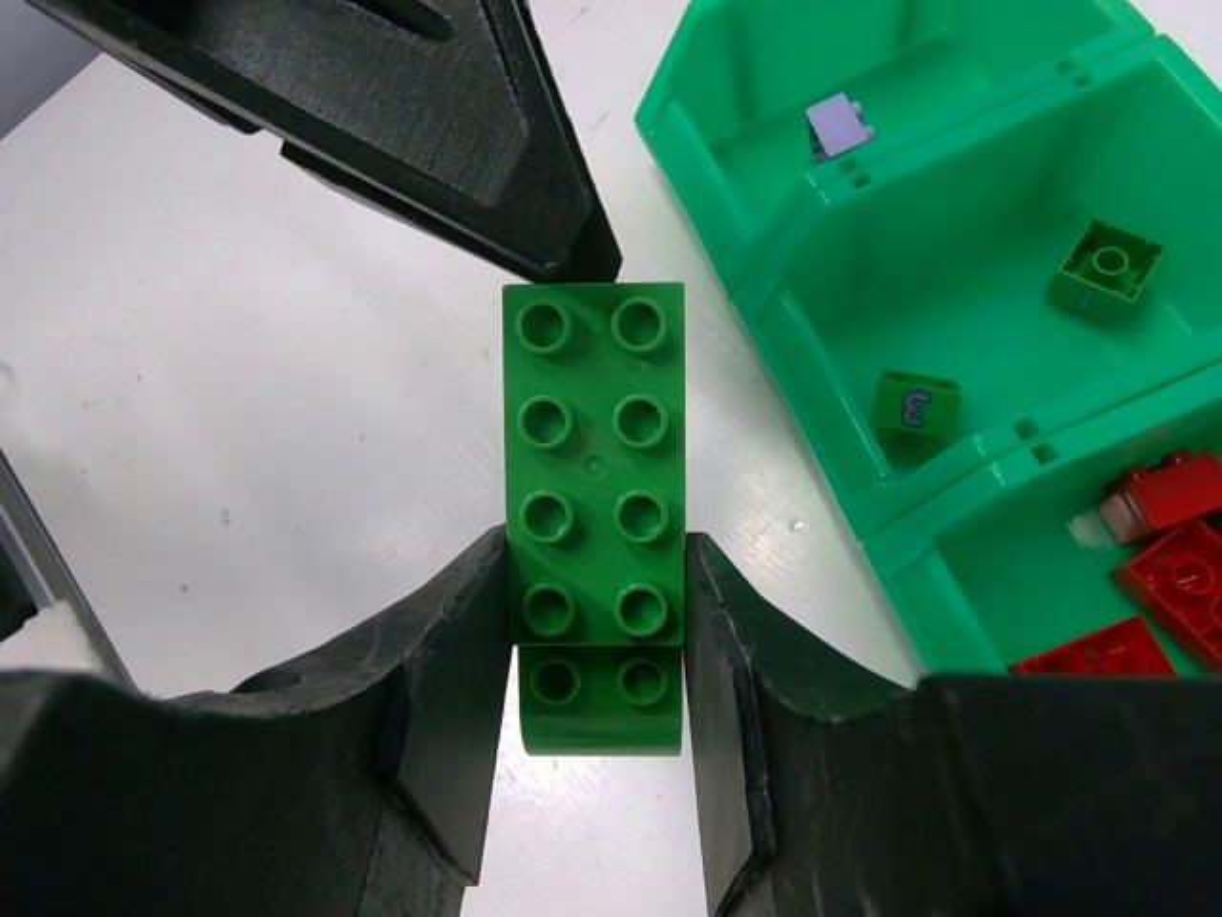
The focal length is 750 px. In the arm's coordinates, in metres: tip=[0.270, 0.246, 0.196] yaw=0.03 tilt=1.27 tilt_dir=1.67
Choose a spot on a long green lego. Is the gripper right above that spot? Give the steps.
Long green lego: pixel (594, 497)
Spot straight below the gripper: (599, 547)
Offset right in the image ≈ 0.005 m
Offset up in the image ≈ 0.003 m
Image right, in the arm's axes = (cos(yaw), sin(yaw)) = (cos(0.03), sin(0.03)) = (1.000, 0.030)
Image up, in the arm's axes = (-sin(yaw), cos(yaw)) = (-0.030, 1.000)
Move = offset right × image right + offset up × image up = 0.005 × (1.000, 0.030) + 0.003 × (-0.030, 1.000) = (0.005, 0.003) m
New position = tip + move = (0.270, 0.246) + (0.005, 0.003) = (0.275, 0.249) m
Length of the move = √(0.005² + 0.003²) = 0.006 m
Lined up (within 0.02 m)? 0.006 < 0.02, so yes
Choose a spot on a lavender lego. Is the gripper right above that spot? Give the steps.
Lavender lego: pixel (839, 128)
Spot straight below the gripper: (599, 547)
Offset right in the image ≈ 0.074 m
Offset up in the image ≈ 0.228 m
Image right, in the arm's axes = (cos(yaw), sin(yaw)) = (cos(0.03), sin(0.03)) = (1.000, 0.030)
Image up, in the arm's axes = (-sin(yaw), cos(yaw)) = (-0.030, 1.000)
Move = offset right × image right + offset up × image up = 0.074 × (1.000, 0.030) + 0.228 × (-0.030, 1.000) = (0.067, 0.230) m
New position = tip + move = (0.270, 0.246) + (0.067, 0.230) = (0.337, 0.476) m
Length of the move = √(0.067² + 0.230²) = 0.240 m
Lined up (within 0.02 m)? 0.240 ≥ 0.02, so no
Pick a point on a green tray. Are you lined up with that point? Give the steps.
Green tray: pixel (764, 287)
Spot straight below the gripper: (599, 547)
Offset right in the image ≈ 0.035 m
Offset up in the image ≈ 0.141 m
Image right, in the arm's axes = (cos(yaw), sin(yaw)) = (cos(0.03), sin(0.03)) = (1.000, 0.030)
Image up, in the arm's axes = (-sin(yaw), cos(yaw)) = (-0.030, 1.000)
Move = offset right × image right + offset up × image up = 0.035 × (1.000, 0.030) + 0.141 × (-0.030, 1.000) = (0.031, 0.142) m
New position = tip + move = (0.270, 0.246) + (0.031, 0.142) = (0.301, 0.388) m
Length of the move = √(0.031² + 0.142²) = 0.145 m
Lined up (within 0.02 m)? 0.145 ≥ 0.02, so no
